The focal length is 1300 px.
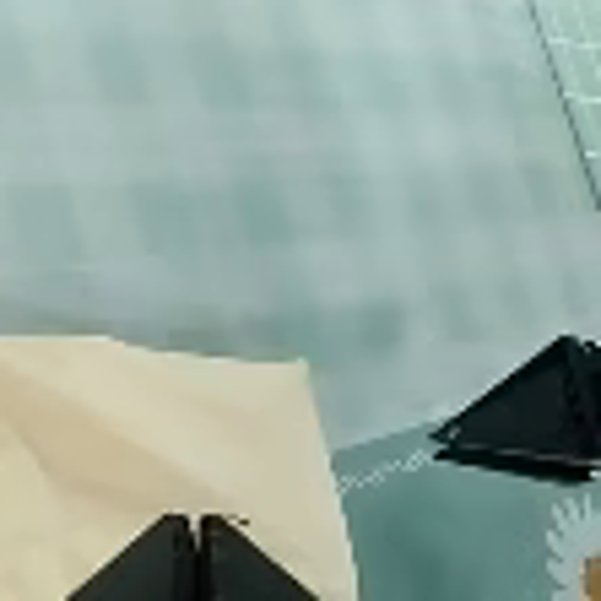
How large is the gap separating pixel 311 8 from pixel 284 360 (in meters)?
0.245

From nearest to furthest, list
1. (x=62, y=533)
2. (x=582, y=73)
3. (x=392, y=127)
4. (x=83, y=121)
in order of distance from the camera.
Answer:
(x=62, y=533)
(x=83, y=121)
(x=392, y=127)
(x=582, y=73)

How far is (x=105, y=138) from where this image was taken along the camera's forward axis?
0.632m

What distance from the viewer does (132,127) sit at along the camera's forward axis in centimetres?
64.9

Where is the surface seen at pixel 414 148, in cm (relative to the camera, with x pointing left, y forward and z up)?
(-7.2, 83.8, 9.6)

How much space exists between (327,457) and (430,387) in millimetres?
138

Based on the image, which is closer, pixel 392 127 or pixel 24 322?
pixel 24 322

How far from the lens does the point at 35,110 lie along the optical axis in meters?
0.602

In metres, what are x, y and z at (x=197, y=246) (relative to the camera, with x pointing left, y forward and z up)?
(0.052, 0.656, 0.027)

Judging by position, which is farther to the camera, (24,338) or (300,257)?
(300,257)

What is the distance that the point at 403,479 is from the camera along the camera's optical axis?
718 millimetres

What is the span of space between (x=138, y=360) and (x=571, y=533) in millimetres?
379

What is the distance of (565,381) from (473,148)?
0.333 metres

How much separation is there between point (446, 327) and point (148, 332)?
0.248 metres

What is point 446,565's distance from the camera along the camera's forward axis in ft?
2.365

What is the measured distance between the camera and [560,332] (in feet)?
2.944

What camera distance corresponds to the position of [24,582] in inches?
18.75

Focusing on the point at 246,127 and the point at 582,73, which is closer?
the point at 246,127

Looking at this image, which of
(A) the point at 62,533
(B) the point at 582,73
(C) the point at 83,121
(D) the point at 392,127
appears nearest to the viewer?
(A) the point at 62,533

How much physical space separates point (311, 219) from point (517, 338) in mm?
193

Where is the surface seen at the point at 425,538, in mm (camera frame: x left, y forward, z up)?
(-68, 714, -131)

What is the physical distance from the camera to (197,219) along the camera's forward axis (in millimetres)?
662

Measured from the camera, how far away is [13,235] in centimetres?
56.7
